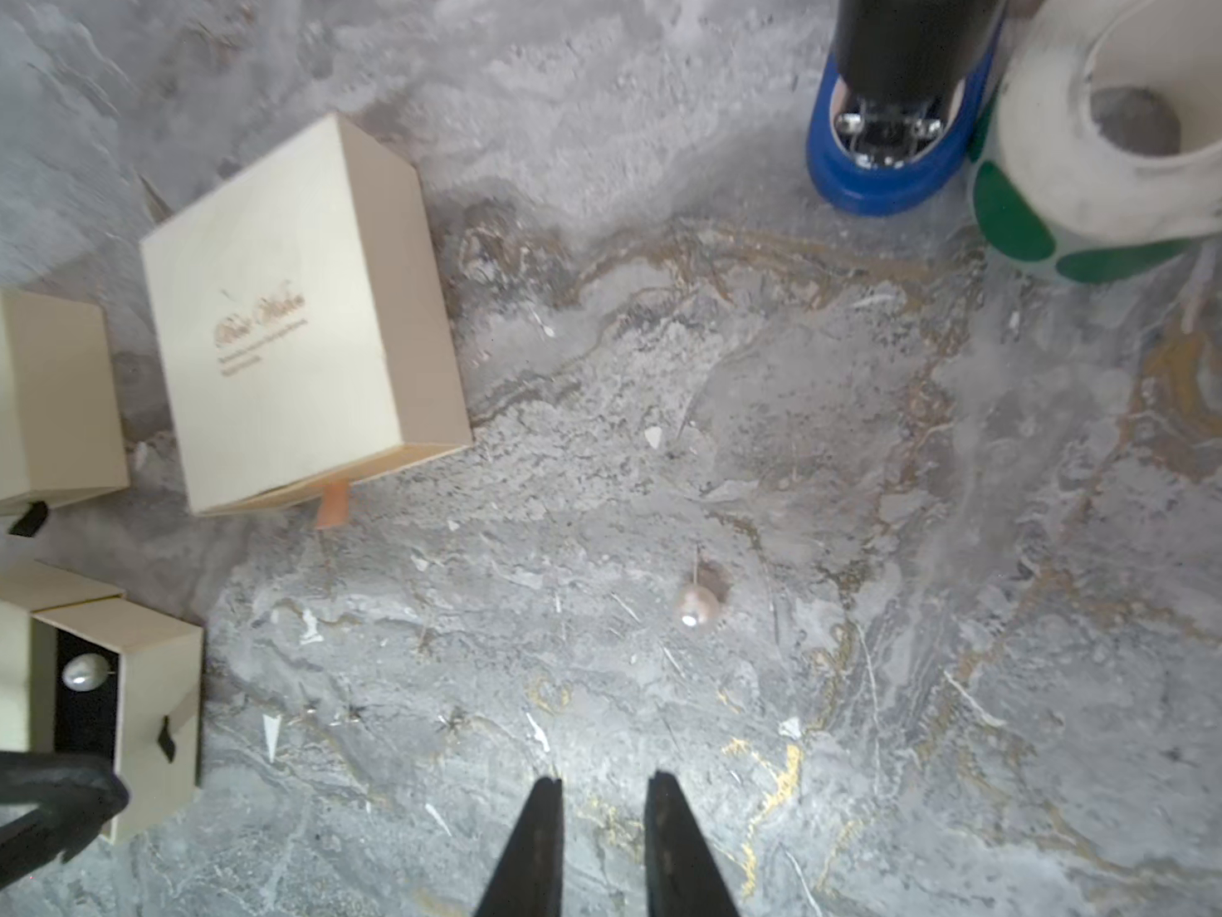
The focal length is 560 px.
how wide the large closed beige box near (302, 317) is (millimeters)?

Roughly 102 millimeters.

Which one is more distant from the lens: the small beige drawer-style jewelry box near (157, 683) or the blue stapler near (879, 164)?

The small beige drawer-style jewelry box.

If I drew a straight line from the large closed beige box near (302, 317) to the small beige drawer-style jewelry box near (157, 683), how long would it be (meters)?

Roughly 0.160 meters.

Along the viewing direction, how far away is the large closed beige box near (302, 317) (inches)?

Roughly 6.7 inches.

